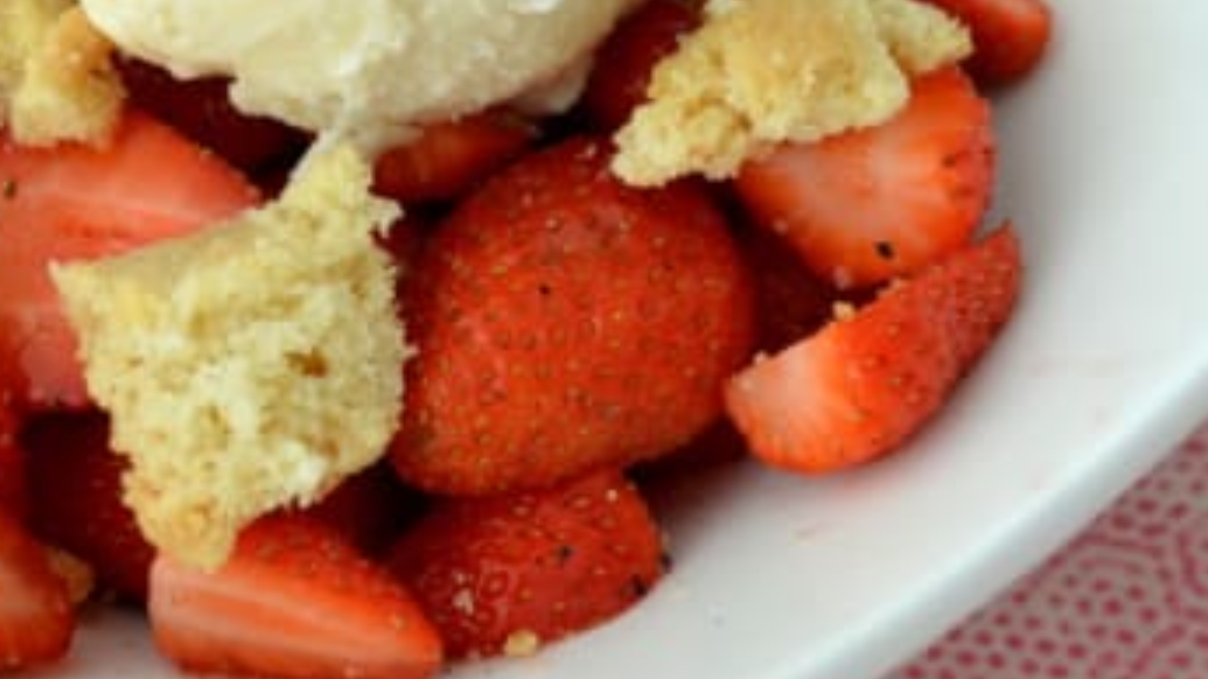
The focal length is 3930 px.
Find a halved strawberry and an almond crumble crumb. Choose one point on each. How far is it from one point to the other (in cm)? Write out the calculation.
Halved strawberry: at (565, 327), depth ≈ 29.0 cm
Almond crumble crumb: at (246, 355), depth ≈ 28.2 cm
Difference across the image ≈ 2.3 cm
Depth difference = 29.0 - 28.2 = 0.8 cm
Total distance = sqrt(difference across the image^2 + depth difference^2) = sqrt(2.3^2 + 0.8^2) = 2.4 cm
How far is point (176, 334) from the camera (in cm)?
28.3
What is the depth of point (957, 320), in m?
0.290
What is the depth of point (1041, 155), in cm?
31.1
